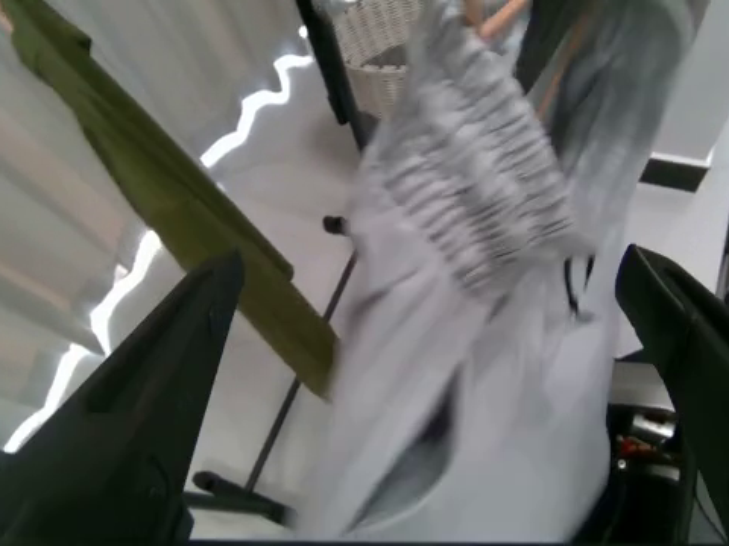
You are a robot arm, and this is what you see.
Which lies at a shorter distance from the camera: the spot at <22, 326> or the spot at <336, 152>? The spot at <22, 326>.
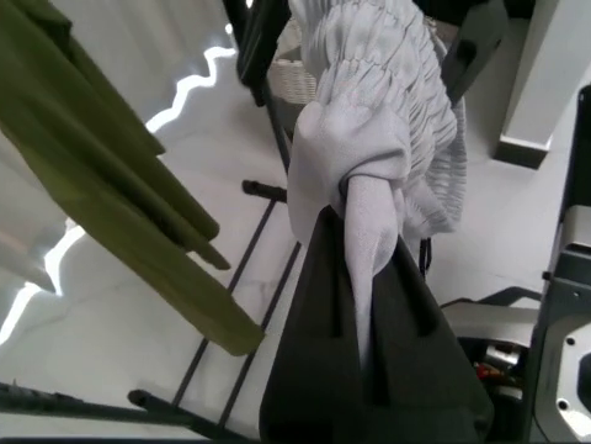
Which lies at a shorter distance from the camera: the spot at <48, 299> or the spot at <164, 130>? The spot at <48, 299>.
